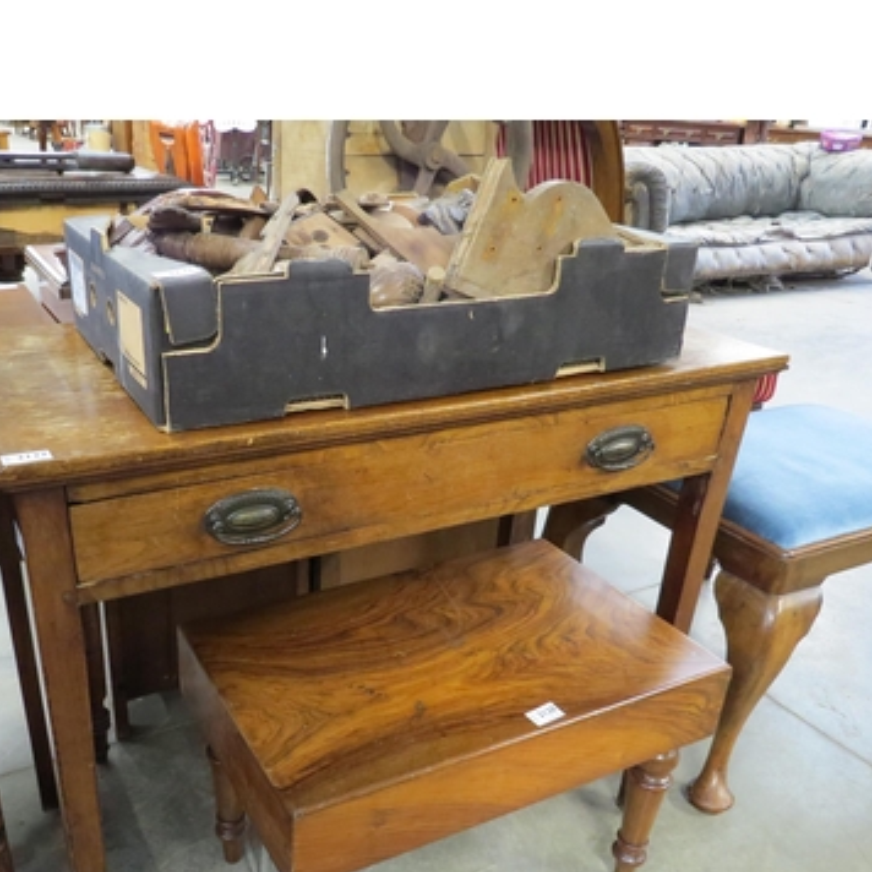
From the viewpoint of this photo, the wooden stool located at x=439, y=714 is 4 feet away.
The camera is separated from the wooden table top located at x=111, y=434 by 4 feet.
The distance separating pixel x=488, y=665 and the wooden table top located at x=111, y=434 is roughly 2 feet.
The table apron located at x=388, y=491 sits 4 feet from the camera.
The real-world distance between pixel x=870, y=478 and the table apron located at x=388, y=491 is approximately 3 feet.
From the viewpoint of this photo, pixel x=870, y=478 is 5 feet away.
